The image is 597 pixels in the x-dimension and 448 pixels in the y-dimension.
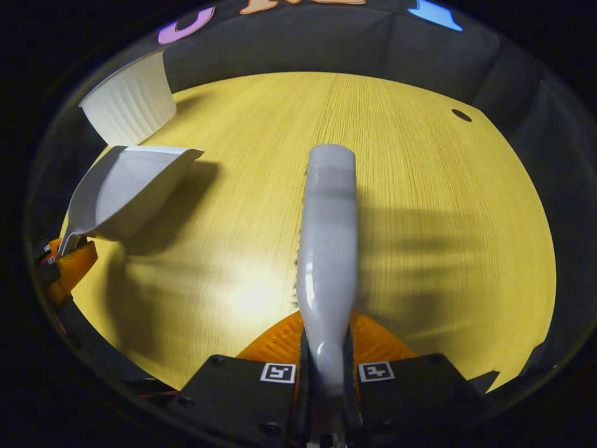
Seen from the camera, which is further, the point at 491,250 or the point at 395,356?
the point at 491,250

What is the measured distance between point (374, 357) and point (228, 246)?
6.38 inches

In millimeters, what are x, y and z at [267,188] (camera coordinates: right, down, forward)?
(-33, -42, 211)

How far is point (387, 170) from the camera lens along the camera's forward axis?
20.8 cm

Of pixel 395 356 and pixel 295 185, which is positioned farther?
pixel 295 185

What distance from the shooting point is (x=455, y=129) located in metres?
0.242

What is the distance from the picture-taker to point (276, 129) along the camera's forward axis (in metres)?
0.258

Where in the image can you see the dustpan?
(125, 186)

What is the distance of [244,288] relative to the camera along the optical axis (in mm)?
170

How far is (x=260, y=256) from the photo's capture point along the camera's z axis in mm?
181

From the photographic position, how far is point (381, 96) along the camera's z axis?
0.918 ft

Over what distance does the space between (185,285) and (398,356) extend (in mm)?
194

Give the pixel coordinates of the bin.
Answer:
(125,106)

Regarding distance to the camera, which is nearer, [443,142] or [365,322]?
[365,322]

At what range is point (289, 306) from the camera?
159mm

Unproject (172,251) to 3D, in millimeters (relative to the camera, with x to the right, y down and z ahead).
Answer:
(-140, 29, 193)

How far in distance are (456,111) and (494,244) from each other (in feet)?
1.099

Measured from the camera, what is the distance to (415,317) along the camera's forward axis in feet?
0.462

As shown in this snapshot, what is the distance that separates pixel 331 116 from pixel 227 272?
0.269 metres

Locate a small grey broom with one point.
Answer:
[328,229]
